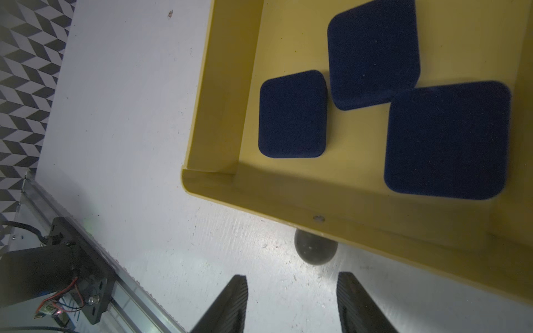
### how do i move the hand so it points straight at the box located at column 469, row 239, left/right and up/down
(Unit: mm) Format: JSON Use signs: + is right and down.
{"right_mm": 112, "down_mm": -6}

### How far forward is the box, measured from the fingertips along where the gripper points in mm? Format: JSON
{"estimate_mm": 21}

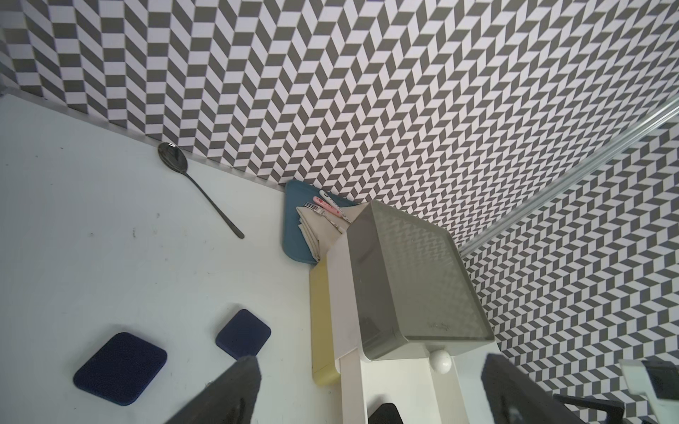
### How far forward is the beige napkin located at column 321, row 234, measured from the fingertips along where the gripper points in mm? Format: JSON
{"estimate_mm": 390}

